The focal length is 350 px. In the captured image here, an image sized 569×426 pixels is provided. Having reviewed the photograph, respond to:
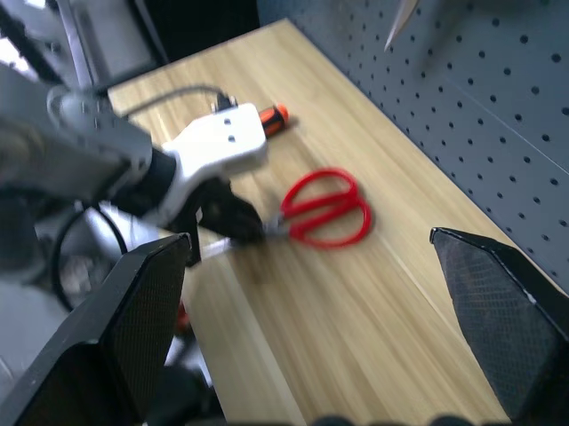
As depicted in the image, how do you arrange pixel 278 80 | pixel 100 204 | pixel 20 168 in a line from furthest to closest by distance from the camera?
pixel 278 80, pixel 100 204, pixel 20 168

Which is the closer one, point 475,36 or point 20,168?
point 20,168

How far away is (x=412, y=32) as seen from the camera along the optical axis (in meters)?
0.31

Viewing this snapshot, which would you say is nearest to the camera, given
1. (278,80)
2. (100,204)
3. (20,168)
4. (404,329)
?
(20,168)

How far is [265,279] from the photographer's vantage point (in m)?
0.33

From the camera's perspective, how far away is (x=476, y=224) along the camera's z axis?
1.087 ft

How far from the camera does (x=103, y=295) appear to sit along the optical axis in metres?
0.07

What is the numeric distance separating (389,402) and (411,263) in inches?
4.66

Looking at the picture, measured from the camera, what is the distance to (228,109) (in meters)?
0.27

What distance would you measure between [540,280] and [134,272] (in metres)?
0.08

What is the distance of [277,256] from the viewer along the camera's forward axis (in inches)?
13.25

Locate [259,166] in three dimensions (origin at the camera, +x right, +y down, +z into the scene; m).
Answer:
(-0.015, -0.033, 0.253)

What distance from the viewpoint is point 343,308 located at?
306mm

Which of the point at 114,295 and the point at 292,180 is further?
the point at 292,180

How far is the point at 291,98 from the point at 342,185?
0.500 ft

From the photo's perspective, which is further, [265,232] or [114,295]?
[265,232]

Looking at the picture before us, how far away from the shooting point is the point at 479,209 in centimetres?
33.9

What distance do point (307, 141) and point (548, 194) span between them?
235 millimetres

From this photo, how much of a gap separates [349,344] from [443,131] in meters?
0.22

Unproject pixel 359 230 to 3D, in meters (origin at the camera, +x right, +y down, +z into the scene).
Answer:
(0.077, 0.017, 0.341)

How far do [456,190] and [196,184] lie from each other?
0.851ft

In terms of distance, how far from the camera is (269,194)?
0.38 meters

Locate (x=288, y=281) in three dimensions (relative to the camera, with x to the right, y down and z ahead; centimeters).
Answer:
(0.8, 6.3, 32.3)
